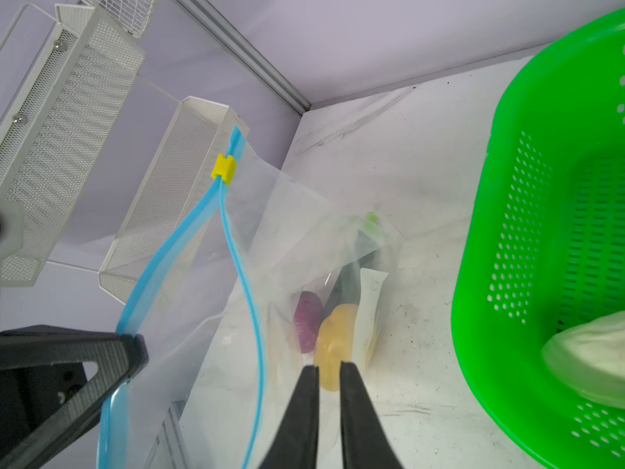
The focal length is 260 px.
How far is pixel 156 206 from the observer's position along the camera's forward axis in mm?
502

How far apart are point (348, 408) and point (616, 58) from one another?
0.28 meters

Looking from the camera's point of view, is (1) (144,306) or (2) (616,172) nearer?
(1) (144,306)

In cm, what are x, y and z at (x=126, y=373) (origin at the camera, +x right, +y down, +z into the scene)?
(-8.6, 6.1, 12.9)

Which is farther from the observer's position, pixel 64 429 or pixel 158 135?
pixel 158 135

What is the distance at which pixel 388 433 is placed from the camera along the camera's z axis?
0.902 ft

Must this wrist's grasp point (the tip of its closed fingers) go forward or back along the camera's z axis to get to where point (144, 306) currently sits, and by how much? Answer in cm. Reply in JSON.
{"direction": "forward", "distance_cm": 4.4}

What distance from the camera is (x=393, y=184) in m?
0.37

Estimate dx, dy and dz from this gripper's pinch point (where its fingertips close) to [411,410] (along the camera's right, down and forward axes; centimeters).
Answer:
(9.7, 11.9, 17.1)

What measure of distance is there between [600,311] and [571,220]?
7.1 centimetres

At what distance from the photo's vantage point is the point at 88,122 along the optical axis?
0.35 meters

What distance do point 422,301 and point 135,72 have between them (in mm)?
468

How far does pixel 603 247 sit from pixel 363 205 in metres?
0.26

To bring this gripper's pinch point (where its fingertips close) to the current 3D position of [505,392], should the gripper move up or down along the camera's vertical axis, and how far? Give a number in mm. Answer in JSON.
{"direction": "down", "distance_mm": 39}

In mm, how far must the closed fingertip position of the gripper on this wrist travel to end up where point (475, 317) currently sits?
129

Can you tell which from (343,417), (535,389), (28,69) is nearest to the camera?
(343,417)

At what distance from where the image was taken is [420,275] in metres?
0.30

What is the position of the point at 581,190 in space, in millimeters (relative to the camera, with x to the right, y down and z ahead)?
(236, -36, 217)

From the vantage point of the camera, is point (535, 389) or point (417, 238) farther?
point (417, 238)

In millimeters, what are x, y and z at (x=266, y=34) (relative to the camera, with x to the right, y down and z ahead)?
(-88, -362, 505)

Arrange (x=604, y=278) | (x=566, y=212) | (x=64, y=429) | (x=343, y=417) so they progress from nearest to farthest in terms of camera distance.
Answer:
1. (x=343, y=417)
2. (x=64, y=429)
3. (x=604, y=278)
4. (x=566, y=212)

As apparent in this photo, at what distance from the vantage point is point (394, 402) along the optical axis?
0.917 ft

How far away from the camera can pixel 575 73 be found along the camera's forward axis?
18.2 cm

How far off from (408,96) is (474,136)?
142 mm

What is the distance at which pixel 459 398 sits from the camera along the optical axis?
24.0cm

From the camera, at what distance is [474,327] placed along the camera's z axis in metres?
0.17

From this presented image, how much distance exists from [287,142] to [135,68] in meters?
0.35
